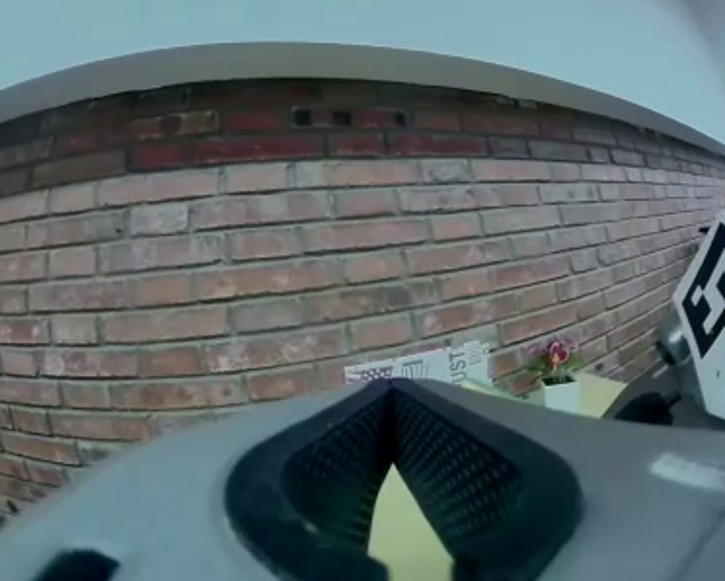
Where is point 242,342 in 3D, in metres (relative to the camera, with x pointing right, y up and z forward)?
(-0.197, -0.088, 0.474)

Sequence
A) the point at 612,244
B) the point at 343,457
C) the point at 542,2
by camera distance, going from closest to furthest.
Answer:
the point at 343,457 → the point at 542,2 → the point at 612,244

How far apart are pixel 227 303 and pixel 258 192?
0.638ft

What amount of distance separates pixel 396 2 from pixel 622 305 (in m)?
0.930

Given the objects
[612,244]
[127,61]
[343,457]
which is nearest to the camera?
[343,457]

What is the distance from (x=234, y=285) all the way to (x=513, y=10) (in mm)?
800

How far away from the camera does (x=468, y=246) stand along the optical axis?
0.554 metres

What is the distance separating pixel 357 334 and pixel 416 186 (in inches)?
11.66

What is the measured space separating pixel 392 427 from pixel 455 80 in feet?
1.997

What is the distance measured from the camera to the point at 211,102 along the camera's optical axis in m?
0.441

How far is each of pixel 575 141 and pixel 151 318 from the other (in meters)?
1.052

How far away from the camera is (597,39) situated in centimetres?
47.5

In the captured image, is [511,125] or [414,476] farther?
[511,125]

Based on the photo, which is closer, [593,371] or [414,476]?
[414,476]

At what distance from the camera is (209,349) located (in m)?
0.464

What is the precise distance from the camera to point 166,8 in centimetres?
28.7

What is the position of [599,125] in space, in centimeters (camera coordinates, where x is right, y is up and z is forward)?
(72.1, 47.6, 64.3)

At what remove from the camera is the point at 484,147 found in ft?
1.829

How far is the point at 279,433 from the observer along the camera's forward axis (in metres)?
0.079

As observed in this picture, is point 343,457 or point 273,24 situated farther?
point 273,24

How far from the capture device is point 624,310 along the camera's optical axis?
66.8cm

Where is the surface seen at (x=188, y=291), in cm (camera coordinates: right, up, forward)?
(-28.7, -0.9, 45.3)

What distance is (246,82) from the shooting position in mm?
451
